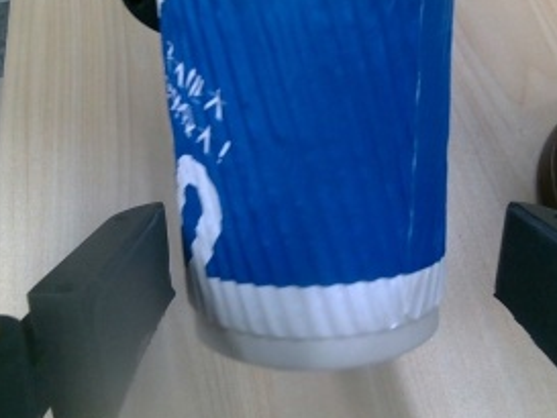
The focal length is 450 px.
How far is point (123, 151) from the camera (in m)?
0.197
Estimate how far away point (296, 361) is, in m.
0.080
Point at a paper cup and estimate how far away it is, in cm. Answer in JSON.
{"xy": [307, 37], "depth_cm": 7.0}
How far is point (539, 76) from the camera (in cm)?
20.3
